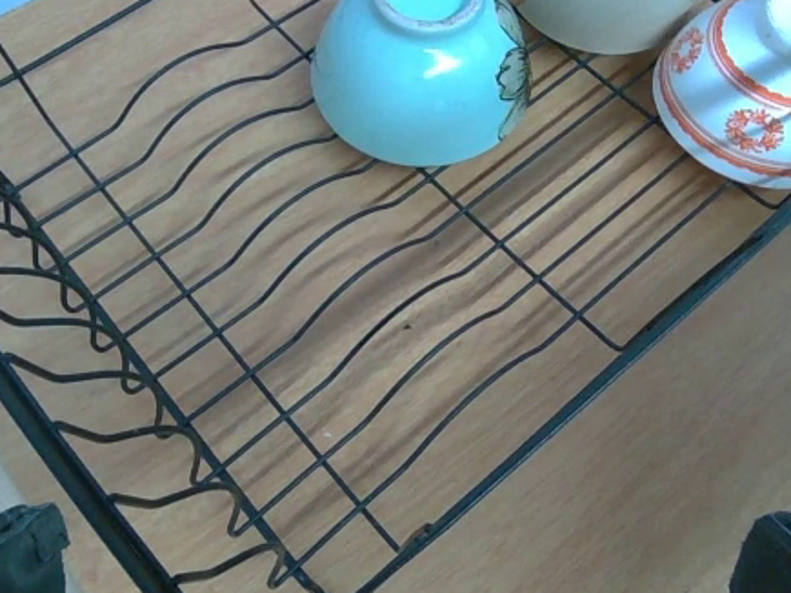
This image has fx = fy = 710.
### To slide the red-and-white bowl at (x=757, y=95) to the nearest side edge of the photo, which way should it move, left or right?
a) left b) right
b

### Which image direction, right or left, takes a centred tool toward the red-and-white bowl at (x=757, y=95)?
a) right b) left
a

